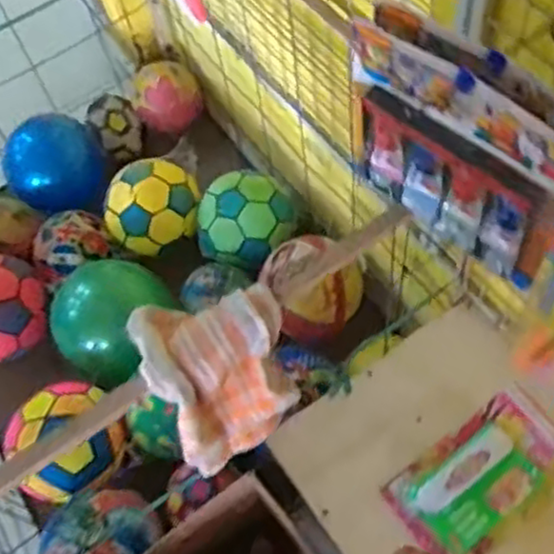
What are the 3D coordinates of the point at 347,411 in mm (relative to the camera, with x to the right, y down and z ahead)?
(104, 196, 1063)

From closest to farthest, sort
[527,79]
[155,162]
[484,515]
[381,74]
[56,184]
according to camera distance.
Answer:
[527,79] → [381,74] → [484,515] → [155,162] → [56,184]

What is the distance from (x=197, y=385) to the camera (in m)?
0.752

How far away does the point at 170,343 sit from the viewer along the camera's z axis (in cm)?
75.8

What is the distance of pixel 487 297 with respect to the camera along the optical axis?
3.502 ft

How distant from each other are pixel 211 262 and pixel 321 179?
27.0 centimetres

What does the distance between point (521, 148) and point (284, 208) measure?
93.3 centimetres

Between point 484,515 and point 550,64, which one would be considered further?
point 484,515

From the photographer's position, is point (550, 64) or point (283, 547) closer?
point (550, 64)

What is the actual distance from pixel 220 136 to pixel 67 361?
2.168 ft

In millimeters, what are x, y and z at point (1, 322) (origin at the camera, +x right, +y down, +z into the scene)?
(-539, 87, 1460)

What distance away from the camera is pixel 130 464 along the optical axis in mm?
1350

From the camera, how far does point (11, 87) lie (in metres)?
1.648

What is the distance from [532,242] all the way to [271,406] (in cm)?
33.4

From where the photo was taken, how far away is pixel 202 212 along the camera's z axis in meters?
1.484

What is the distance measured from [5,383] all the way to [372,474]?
82.7cm

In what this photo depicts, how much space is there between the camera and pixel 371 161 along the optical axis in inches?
29.13

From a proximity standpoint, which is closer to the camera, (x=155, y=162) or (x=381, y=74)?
(x=381, y=74)

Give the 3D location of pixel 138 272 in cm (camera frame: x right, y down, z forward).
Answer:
(-28.7, -1.0, 152.5)

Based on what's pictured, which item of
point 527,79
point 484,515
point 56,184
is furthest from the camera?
point 56,184

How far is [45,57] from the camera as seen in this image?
1.641 metres

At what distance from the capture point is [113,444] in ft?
4.311

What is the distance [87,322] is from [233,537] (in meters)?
0.506
